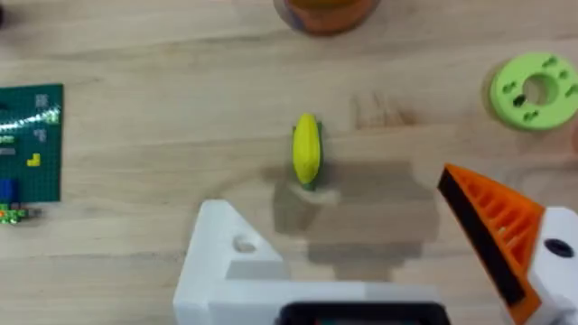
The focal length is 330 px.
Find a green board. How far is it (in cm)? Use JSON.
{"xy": [31, 148], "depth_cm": 44.6}
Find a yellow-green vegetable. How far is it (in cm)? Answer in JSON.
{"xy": [307, 148], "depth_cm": 37.5}
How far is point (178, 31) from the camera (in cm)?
44.3
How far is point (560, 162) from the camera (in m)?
0.372
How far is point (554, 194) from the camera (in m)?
0.370
